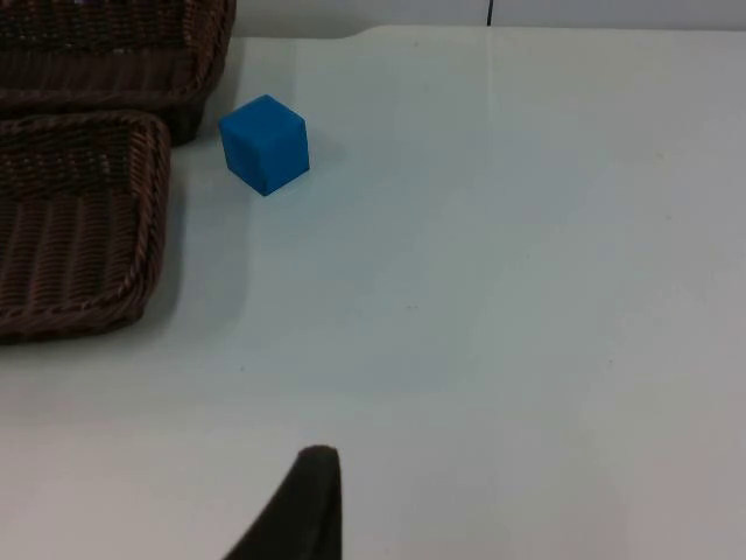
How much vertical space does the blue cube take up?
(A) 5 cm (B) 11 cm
A

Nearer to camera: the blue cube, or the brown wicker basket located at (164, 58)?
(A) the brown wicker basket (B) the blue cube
B

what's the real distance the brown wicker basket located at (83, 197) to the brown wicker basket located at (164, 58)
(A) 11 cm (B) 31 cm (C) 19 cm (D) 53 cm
C

